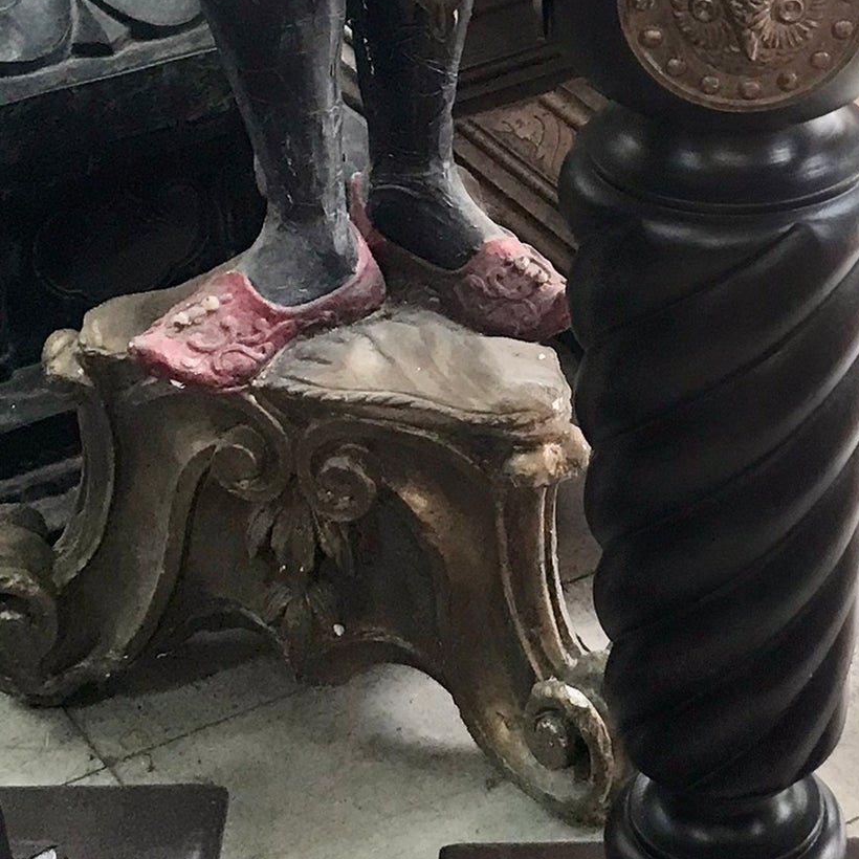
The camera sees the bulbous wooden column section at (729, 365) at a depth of 164 centimetres.
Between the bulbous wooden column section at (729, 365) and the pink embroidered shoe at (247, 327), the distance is 56 centimetres.
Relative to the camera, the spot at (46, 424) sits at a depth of 238 centimetres.
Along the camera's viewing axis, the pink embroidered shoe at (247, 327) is 211 centimetres out.
